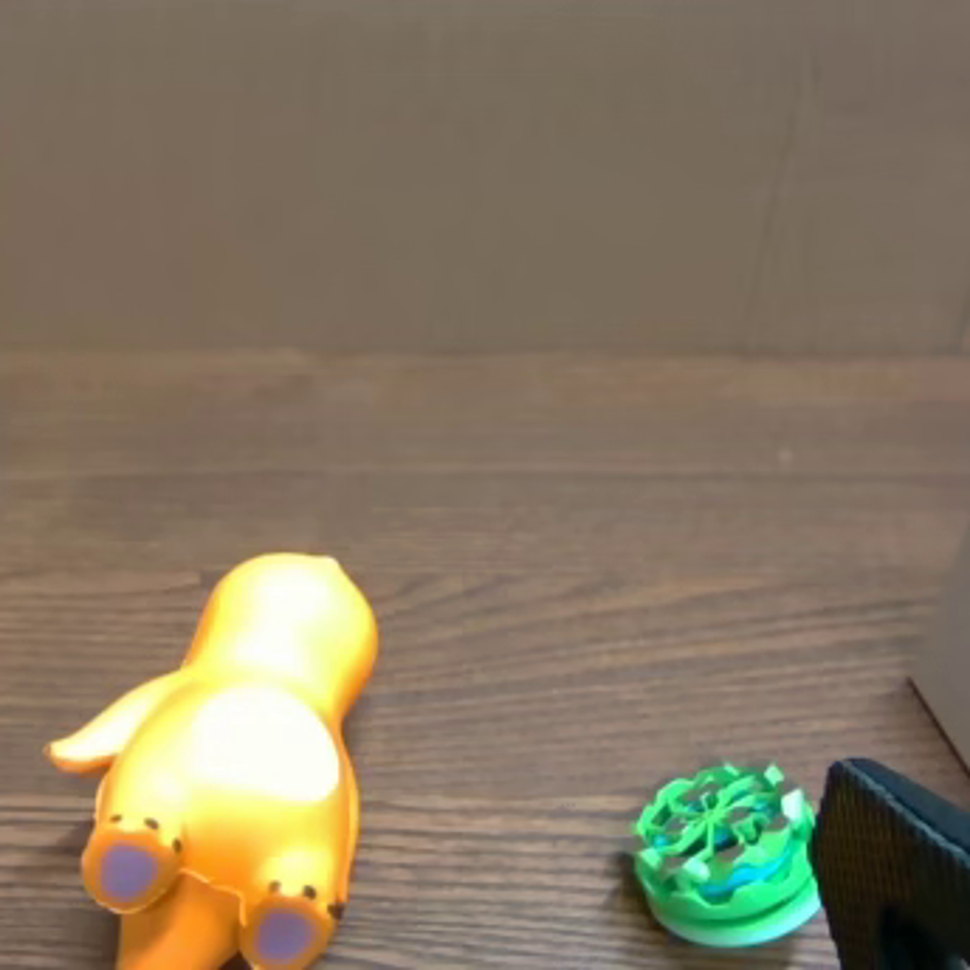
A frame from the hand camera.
Q: Can you tell me how I should move the hand, sideways, vertically and forward or back, to get to the orange toy @ (x=218, y=855)?
1) 0.04 m left / 0.11 m down / 0.08 m forward 2) 0.04 m left / 0.11 m up / 0.08 m forward 3) 0.04 m right / 0.11 m up / 0.08 m forward 4) 0.04 m right / 0.11 m down / 0.08 m forward
A: 1
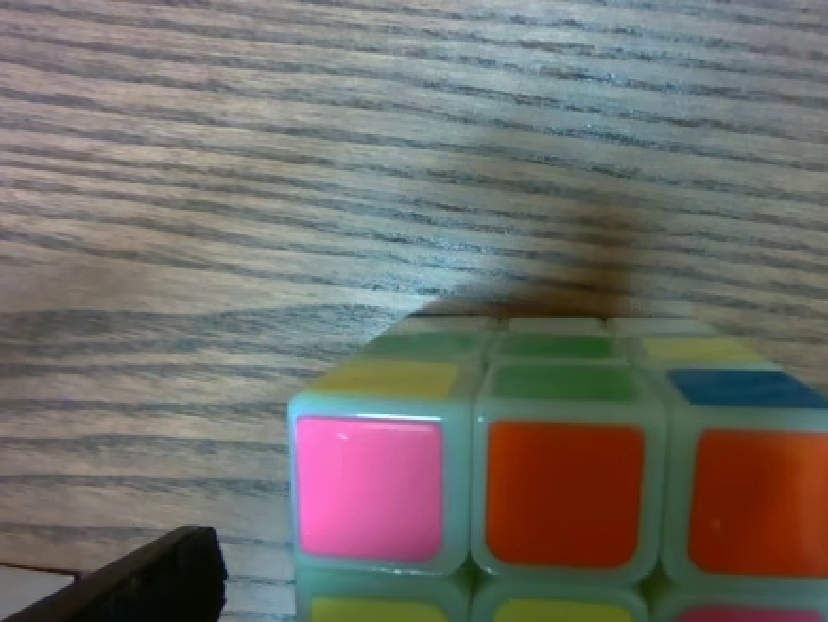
Q: Can you tell me how I should move the hand, sideways, vertically and forward or back, to get to the colour-tiled puzzle cube @ (x=573, y=479)?
1) 0.01 m right / 0.03 m up / 0.02 m back 2) 0.01 m right / 0.03 m down / 0.02 m back
A: 1
